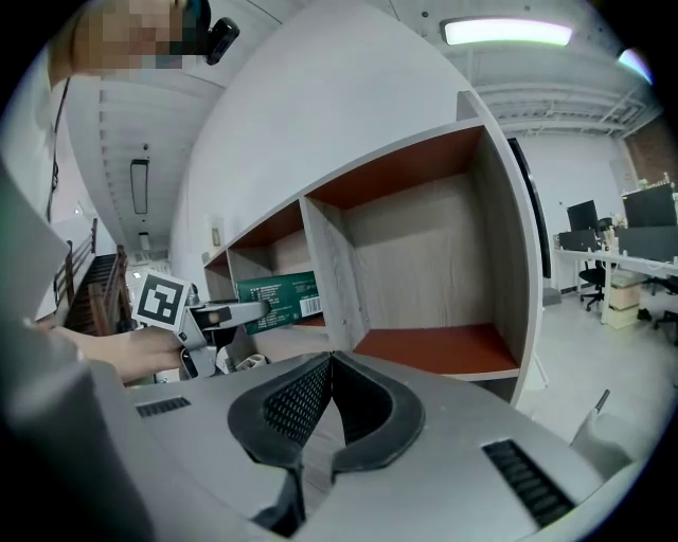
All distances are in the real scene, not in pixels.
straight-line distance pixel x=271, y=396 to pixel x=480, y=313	32.9 cm.
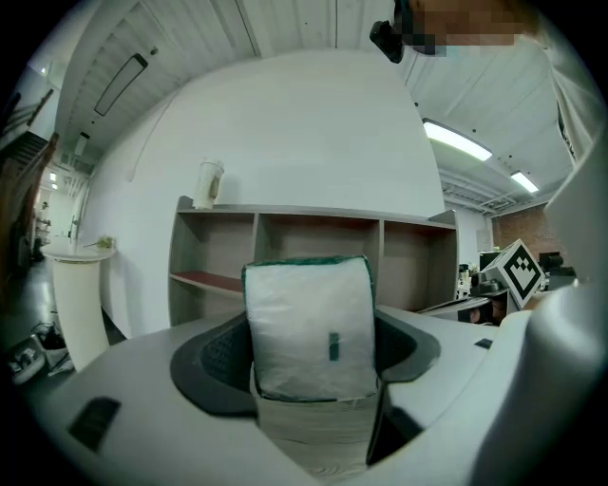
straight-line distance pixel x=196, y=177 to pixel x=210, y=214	32.3 cm.
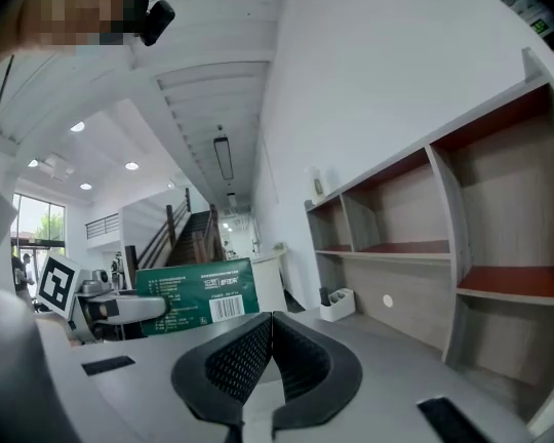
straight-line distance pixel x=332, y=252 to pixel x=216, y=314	53.4 cm.
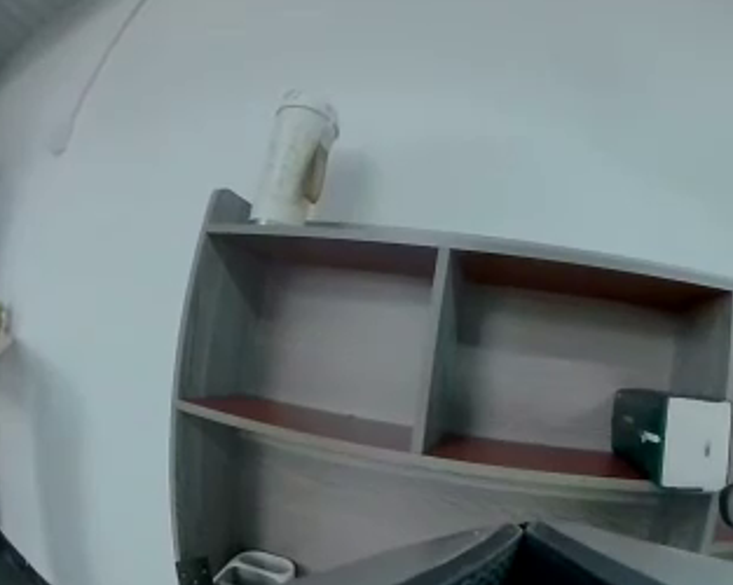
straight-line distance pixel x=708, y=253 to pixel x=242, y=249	64.6 cm.
